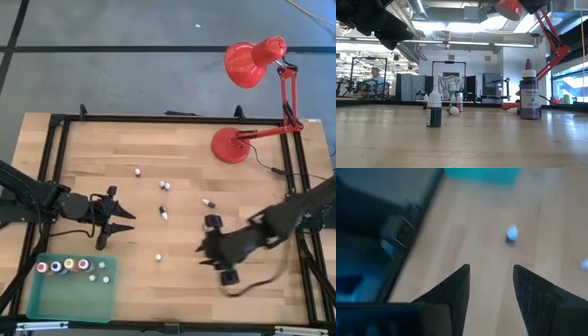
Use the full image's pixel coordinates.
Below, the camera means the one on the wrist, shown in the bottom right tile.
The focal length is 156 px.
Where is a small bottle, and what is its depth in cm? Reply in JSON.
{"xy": [511, 233], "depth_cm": 27.6}
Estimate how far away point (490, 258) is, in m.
0.289
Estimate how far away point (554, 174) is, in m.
0.367
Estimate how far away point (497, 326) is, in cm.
24.3
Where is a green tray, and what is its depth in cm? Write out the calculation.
Location: (482, 173)
Endpoints: (447, 174), (517, 174)
Span in the image = 517 - 447 = 70 px
Real span ≈ 16.3 cm
Distance from the camera = focal length * real span / span in the image = 156 * 16.3 / 70 = 36.3 cm
